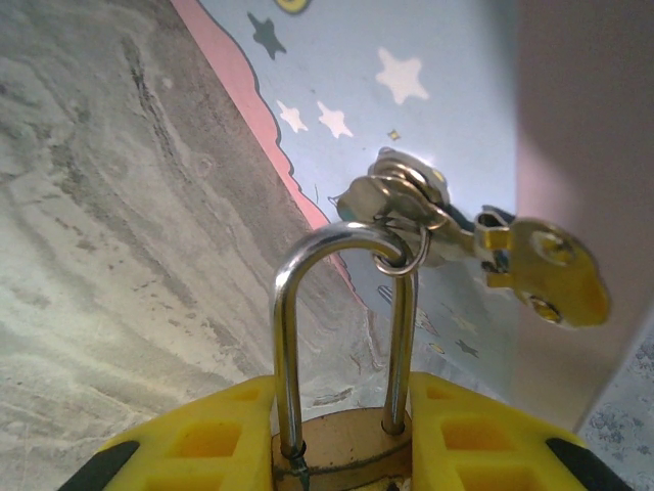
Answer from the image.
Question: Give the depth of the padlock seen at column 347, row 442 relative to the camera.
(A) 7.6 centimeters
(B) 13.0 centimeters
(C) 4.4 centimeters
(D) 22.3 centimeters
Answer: A

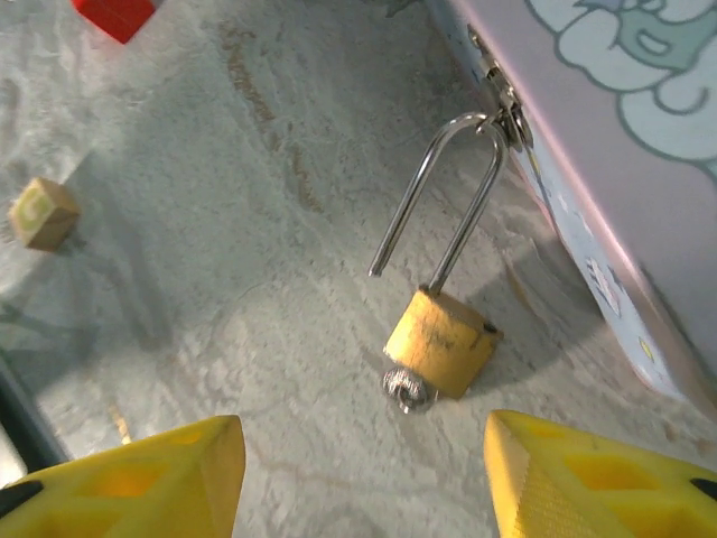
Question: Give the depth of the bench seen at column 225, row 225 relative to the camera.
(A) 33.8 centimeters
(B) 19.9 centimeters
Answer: B

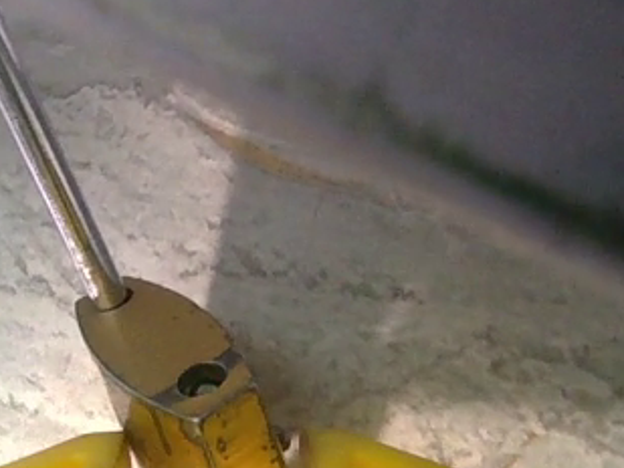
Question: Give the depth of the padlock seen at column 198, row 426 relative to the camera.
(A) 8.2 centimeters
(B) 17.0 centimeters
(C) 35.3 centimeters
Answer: A

